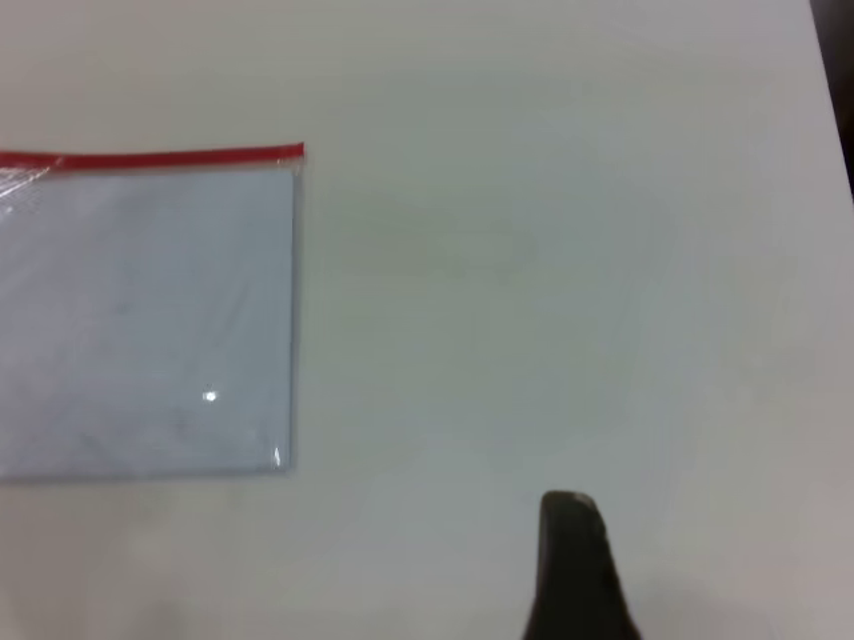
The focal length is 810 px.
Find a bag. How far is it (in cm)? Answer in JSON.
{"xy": [148, 320], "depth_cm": 56.3}
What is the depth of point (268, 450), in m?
0.530
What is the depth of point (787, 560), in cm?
48.7
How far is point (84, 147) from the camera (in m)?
0.611
